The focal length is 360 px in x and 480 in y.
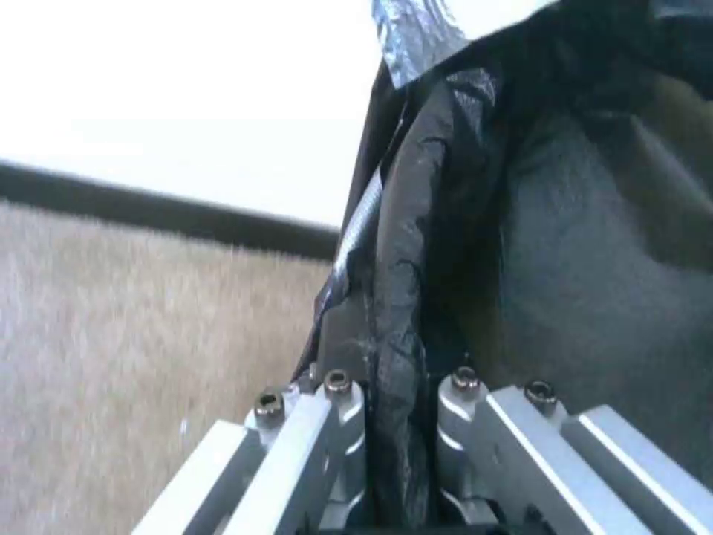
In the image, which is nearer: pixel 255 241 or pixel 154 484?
pixel 154 484

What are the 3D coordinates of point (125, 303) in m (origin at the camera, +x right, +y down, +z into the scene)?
(-0.299, 0.031, 0.461)

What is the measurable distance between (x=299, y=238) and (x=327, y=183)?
8.3 cm

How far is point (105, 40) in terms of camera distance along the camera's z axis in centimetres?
39.2

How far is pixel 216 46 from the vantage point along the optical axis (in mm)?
406

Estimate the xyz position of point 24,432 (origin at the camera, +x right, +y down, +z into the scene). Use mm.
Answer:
(-339, 122, 362)

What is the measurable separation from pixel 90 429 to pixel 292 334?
23.8 centimetres

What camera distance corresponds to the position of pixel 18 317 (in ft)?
1.378

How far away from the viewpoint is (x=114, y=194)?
19.62 inches

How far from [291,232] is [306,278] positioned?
0.058 m

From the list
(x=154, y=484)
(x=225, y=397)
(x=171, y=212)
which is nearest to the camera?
(x=154, y=484)

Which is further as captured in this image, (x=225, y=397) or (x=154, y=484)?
(x=225, y=397)

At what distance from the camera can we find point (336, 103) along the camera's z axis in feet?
1.497

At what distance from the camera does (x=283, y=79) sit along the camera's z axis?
0.433 meters

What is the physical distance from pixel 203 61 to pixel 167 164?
13.1 centimetres

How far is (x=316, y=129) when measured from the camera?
0.475 m

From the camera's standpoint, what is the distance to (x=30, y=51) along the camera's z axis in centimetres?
39.4
